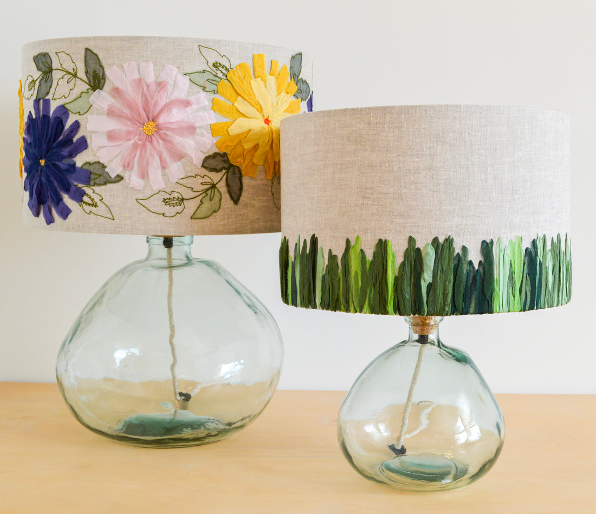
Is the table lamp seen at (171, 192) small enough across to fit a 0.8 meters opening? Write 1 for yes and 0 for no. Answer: 1
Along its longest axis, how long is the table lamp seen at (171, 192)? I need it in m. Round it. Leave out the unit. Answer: 0.6
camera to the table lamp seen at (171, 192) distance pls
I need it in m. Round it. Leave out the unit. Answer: 1.4
